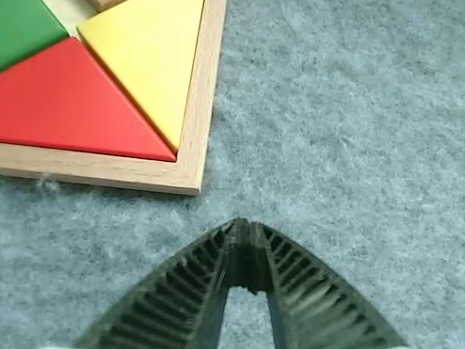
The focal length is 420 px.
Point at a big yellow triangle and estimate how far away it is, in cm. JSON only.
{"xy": [143, 38], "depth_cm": 17.8}
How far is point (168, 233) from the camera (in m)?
0.157
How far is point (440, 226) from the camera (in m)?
0.178
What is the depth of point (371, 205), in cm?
17.6
